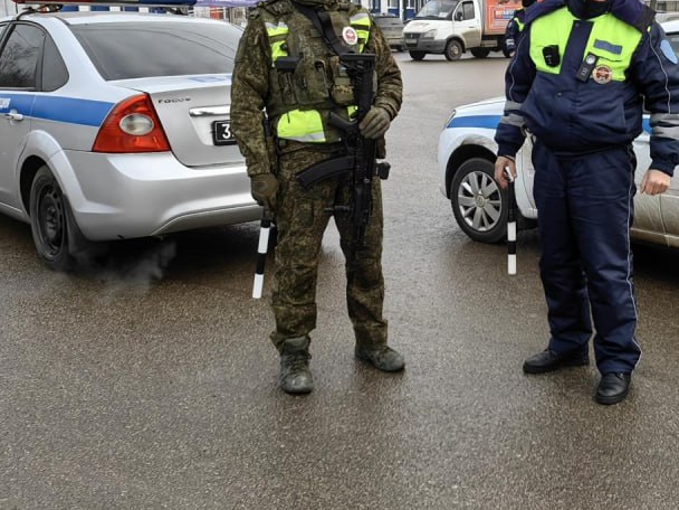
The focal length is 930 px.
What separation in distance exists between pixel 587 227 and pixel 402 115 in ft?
33.9

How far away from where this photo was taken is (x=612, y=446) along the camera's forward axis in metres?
3.44

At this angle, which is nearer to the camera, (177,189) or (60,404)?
(60,404)

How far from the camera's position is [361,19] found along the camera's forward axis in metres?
4.08

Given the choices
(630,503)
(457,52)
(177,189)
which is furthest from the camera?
(457,52)

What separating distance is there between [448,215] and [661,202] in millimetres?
2435

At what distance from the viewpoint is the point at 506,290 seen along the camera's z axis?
5.37 m

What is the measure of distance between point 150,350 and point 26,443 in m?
0.98

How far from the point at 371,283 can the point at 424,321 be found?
78 cm

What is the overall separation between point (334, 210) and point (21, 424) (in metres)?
1.50

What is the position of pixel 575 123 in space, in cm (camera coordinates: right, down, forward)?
(95, -53, 363)

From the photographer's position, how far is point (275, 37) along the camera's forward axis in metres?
3.87

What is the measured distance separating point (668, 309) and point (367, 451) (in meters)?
2.23

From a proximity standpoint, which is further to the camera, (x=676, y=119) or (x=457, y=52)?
(x=457, y=52)

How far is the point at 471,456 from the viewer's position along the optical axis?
11.3ft

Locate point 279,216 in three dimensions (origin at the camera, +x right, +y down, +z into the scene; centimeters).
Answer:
(-25, -17, 405)

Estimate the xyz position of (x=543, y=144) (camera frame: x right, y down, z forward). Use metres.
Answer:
(0.86, -0.46, 3.83)

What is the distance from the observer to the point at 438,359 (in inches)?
173

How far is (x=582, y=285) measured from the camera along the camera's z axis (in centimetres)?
406

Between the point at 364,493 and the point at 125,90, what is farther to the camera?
the point at 125,90

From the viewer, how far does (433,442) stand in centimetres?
357

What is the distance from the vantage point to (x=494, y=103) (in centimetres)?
613

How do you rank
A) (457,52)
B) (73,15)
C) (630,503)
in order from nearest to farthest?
1. (630,503)
2. (73,15)
3. (457,52)
